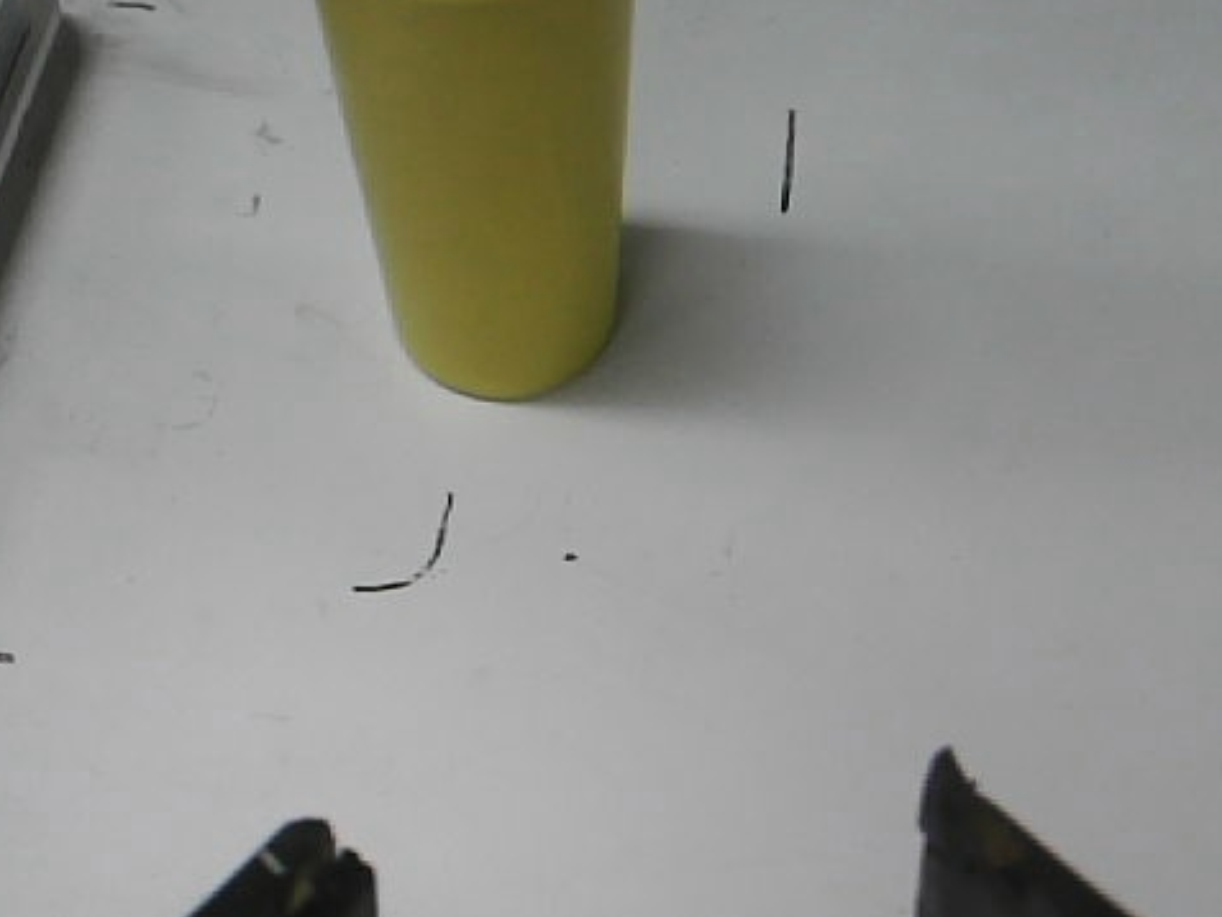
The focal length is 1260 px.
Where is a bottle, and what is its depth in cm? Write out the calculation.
Pixel: (475, 165)
Opposite edges: (362, 186), (623, 186)
Size in pixels = 623 - 362 = 261 px
Real size ~ 5.9 cm
Depth = focal length * real size / size in pixels = 1260 * 5.9 / 261 = 28.5 cm
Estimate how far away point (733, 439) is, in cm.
34.7
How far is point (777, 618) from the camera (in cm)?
32.7
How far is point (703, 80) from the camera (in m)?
0.395
